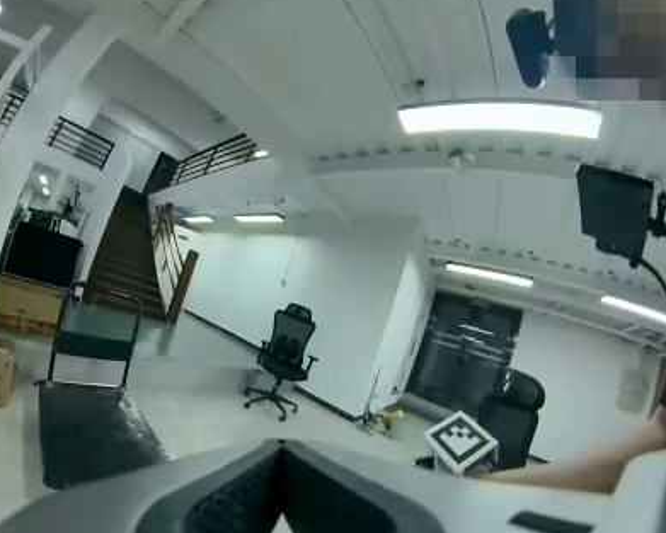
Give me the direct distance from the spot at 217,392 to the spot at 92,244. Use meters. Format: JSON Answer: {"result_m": 2.53}
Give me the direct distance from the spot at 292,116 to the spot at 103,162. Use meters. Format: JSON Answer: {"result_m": 6.20}
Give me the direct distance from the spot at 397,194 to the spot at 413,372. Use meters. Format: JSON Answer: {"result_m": 3.72}
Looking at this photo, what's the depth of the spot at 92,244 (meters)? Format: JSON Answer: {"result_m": 2.47}
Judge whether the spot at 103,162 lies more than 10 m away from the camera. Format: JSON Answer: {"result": false}
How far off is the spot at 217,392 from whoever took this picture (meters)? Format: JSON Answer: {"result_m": 2.29}
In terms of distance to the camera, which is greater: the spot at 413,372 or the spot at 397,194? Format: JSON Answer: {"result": "spot at 413,372"}
